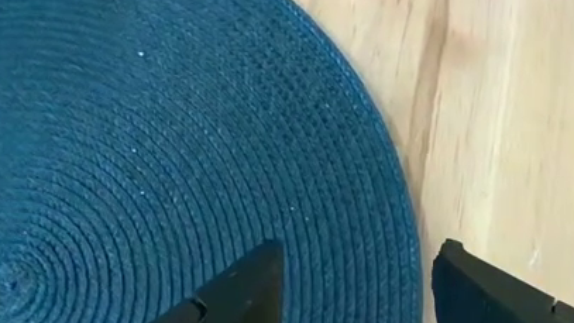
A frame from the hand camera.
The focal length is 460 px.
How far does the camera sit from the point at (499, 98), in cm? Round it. About 22 centimeters from the camera.
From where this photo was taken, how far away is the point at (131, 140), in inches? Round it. Around 9 inches.
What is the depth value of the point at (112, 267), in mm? I'd estimate 220 millimeters.
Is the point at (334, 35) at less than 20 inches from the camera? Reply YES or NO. YES
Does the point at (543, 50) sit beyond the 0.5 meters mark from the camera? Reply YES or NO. NO
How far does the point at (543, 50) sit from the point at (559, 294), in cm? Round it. They're about 12 centimeters apart.
